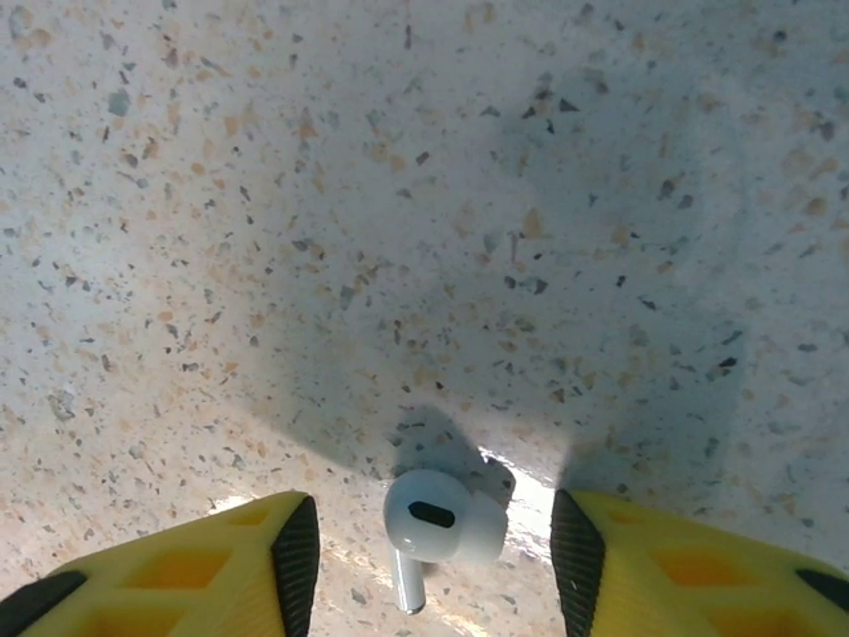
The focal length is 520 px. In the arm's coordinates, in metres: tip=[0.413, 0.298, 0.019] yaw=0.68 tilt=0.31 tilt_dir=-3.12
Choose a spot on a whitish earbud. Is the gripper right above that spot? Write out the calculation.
Whitish earbud: at (438, 523)
Where the gripper would land: (434, 516)
Gap right in the image ≈ 0.002 m
Gap up in the image ≈ 0.002 m
Image right, in the arm's axes = (cos(yaw), sin(yaw)) = (cos(0.68), sin(0.68)) = (0.778, 0.629)
Image up, in the arm's axes = (-sin(yaw), cos(yaw)) = (-0.629, 0.778)
Move = gap right × image right + gap up × image up = 0.002 × (0.778, 0.629) + 0.002 × (-0.629, 0.778) = (0.000, 0.003) m
Target = tip + move = (0.413, 0.298) + (0.000, 0.003) = (0.413, 0.301) m
Length of the move = √(0.000² + 0.003²) = 0.003 m
Lined up (within 0.02 m)? 0.003 < 0.02, so yes
